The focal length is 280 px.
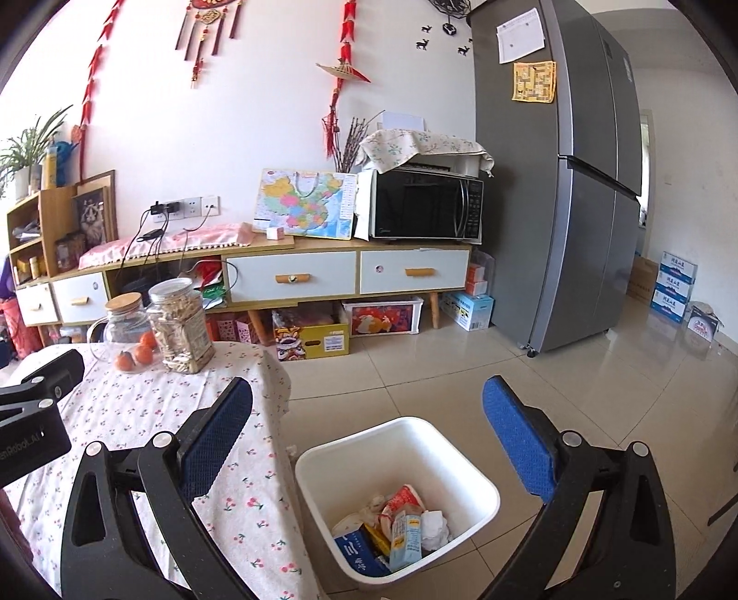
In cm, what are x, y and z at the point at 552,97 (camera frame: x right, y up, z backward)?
(70.0, 77.9, -70.0)

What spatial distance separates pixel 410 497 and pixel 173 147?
1.470 metres

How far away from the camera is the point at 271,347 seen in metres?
1.093

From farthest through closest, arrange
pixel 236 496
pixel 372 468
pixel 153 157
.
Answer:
pixel 153 157, pixel 372 468, pixel 236 496

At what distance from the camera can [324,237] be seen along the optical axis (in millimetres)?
1123

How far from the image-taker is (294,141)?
3.455 feet

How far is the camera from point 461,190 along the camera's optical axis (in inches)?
39.13

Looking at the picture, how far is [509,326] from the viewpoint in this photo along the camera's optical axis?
1185mm

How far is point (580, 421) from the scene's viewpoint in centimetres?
68.9

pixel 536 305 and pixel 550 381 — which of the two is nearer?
pixel 550 381

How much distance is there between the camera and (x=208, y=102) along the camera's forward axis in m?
0.868

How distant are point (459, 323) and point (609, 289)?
0.839 m

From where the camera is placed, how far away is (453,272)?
1.173 metres

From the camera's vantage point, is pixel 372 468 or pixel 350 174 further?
pixel 350 174

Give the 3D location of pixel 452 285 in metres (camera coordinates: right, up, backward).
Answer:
(0.359, 0.069, -1.200)

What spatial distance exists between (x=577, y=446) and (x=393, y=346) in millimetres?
1102

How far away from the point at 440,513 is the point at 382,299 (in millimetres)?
898

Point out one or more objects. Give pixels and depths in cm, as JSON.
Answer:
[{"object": "white bin", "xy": [480, 480], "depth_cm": 31.6}]
